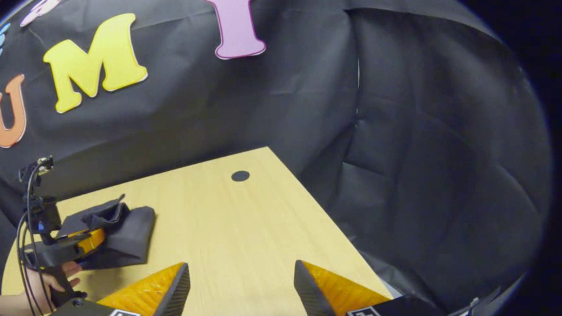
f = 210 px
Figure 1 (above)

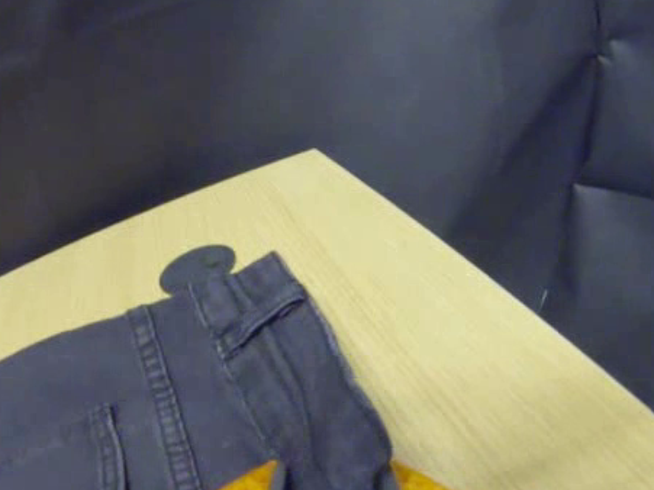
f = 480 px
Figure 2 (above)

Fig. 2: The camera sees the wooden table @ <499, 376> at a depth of 16.3 centimeters.
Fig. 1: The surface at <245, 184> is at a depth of 56.3 centimeters.
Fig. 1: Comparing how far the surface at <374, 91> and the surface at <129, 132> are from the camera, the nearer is the surface at <129, 132>.
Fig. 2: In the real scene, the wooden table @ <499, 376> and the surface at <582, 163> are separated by 55.7 centimeters, point to point.
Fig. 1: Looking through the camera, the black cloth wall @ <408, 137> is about 69.7 centimeters away.
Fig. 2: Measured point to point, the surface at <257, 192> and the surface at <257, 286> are 15.4 centimeters apart.
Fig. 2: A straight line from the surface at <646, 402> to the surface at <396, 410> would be 83.4 centimeters long.
